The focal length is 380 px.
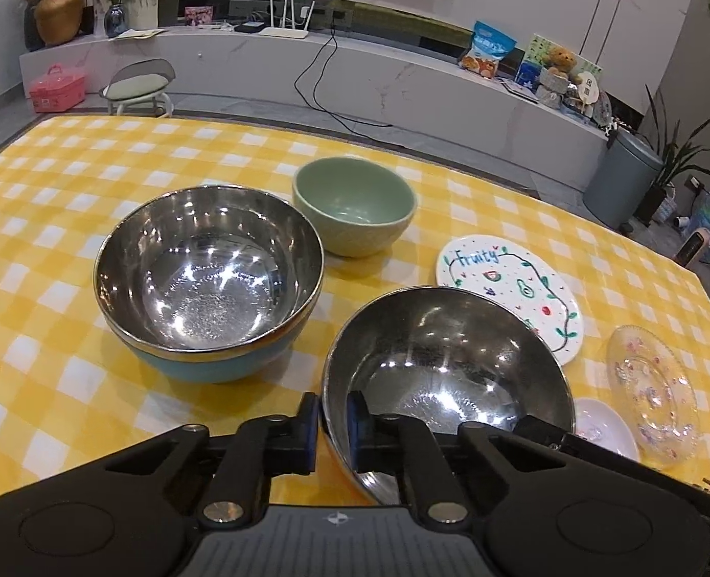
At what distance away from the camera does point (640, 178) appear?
120.0 cm

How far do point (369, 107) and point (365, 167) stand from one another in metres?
1.308

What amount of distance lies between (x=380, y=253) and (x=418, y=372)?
0.465 ft

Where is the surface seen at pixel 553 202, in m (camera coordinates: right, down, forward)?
(0.804, -0.356, 1.377)

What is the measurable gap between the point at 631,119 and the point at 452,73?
1.021 meters

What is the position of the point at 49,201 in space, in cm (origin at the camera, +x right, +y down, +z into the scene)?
(-30.8, -9.5, 29.0)

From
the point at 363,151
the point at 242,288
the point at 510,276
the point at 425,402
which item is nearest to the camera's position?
the point at 425,402

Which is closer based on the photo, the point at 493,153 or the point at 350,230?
the point at 350,230

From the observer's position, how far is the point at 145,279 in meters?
0.198

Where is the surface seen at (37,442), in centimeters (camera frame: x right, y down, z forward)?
(-18.7, 8.8, 15.3)

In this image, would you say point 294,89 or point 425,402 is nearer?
point 425,402

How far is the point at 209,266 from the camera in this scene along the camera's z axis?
0.217 metres

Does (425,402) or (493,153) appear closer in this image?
(425,402)

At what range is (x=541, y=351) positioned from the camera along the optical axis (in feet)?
0.604

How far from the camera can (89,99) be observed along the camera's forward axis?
53.74 inches

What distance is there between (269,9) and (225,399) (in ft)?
5.737

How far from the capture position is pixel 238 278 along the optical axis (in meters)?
0.219

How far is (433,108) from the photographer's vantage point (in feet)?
4.670

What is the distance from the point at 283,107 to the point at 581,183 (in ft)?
4.482

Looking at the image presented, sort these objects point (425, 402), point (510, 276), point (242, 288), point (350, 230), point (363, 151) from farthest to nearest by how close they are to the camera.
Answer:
point (363, 151) → point (510, 276) → point (350, 230) → point (242, 288) → point (425, 402)

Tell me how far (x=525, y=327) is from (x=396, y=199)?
0.527ft

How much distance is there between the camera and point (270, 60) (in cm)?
133.8

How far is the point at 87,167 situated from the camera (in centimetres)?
33.7
